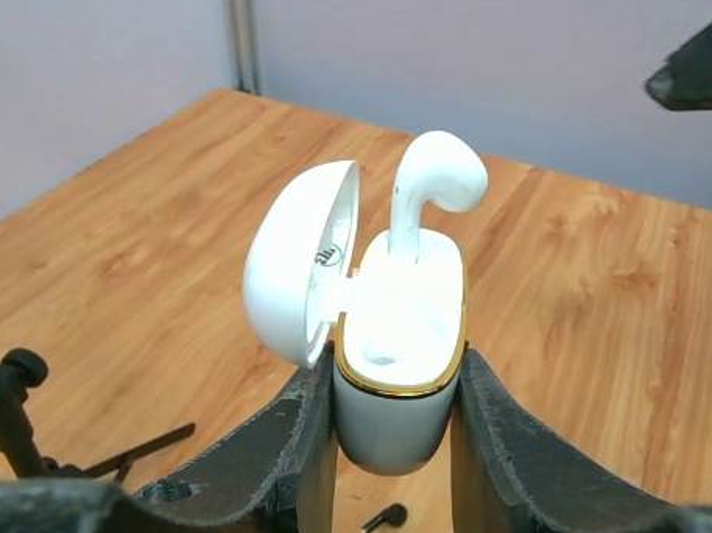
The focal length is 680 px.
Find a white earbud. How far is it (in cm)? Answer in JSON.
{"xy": [440, 170], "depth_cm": 13.0}
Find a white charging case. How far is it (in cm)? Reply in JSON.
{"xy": [394, 306], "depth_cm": 12.5}
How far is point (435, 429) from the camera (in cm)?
11.7
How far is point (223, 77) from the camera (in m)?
0.925
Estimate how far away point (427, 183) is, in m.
0.131
